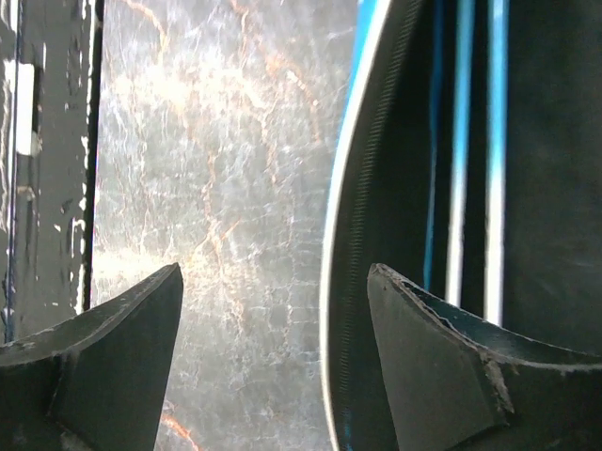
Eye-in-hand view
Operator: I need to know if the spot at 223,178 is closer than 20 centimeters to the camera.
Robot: No.
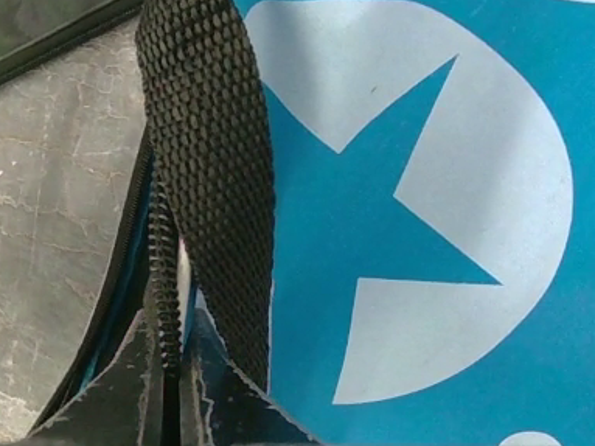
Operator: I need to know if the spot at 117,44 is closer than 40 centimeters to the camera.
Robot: Yes.
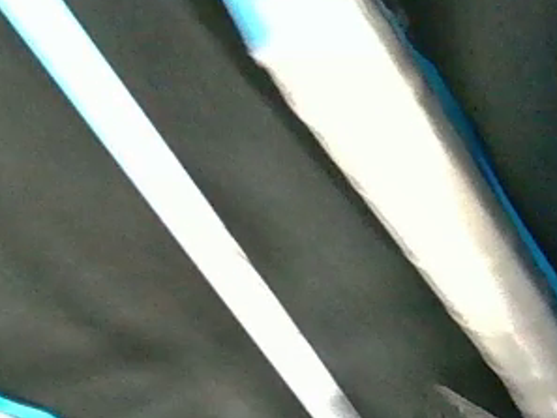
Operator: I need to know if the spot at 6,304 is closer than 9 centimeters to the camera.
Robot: No.
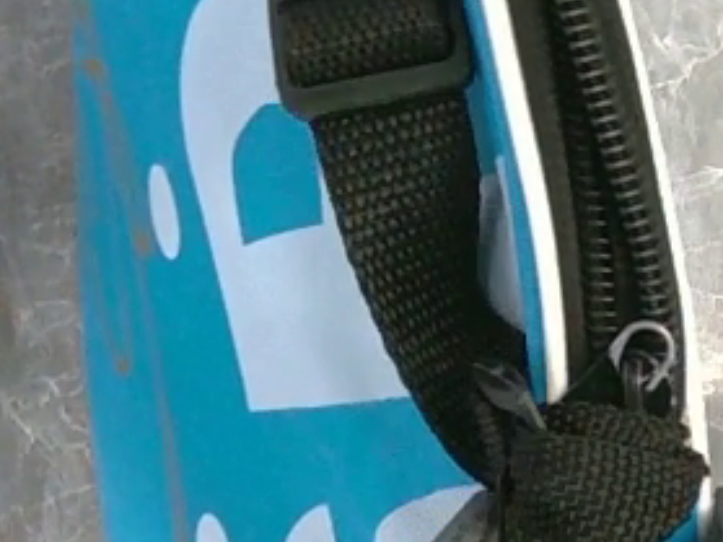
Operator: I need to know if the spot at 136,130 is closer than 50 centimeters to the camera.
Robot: Yes.
